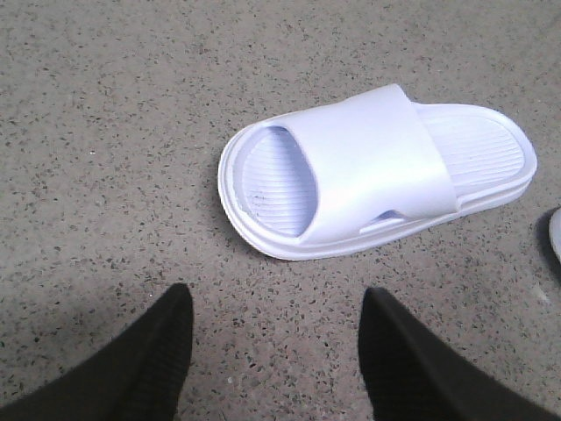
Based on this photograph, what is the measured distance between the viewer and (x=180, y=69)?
29.9cm

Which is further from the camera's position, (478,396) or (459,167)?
(459,167)

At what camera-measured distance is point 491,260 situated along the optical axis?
29.7 centimetres

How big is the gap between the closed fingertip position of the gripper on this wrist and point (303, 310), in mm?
131

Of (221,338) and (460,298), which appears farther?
(460,298)

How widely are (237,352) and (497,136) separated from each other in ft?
0.783

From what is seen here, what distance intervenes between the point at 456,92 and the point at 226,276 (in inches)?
10.20

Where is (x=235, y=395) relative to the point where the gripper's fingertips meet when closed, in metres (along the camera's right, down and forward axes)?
(-0.022, 0.066, 0.097)

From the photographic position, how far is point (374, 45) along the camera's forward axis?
0.371m

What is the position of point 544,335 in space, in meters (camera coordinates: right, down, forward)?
(0.169, 0.091, 0.280)

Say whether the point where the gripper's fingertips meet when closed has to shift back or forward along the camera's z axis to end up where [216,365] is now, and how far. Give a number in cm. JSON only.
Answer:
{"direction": "forward", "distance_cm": 10.1}

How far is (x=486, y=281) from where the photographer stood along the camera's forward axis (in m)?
0.287

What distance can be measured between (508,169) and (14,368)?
1.035ft

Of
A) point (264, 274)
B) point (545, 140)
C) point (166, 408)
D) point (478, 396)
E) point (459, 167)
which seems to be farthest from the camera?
point (545, 140)

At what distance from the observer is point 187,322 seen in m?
0.102

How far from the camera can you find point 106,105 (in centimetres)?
27.0

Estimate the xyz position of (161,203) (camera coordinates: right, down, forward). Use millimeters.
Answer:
(-69, 6, 250)

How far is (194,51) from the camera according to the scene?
31.1cm

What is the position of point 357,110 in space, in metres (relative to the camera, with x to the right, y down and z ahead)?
(0.045, -0.049, 0.256)

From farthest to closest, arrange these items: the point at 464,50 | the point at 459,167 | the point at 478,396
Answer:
the point at 464,50
the point at 459,167
the point at 478,396

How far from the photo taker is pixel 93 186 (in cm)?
24.3

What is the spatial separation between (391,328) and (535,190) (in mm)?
306

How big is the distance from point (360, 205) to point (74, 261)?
5.97 inches

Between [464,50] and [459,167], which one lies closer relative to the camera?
[459,167]

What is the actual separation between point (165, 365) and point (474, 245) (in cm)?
26.3

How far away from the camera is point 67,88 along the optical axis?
0.268 m

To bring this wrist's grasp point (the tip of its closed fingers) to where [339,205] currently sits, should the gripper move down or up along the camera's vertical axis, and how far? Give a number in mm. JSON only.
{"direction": "up", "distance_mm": 26}
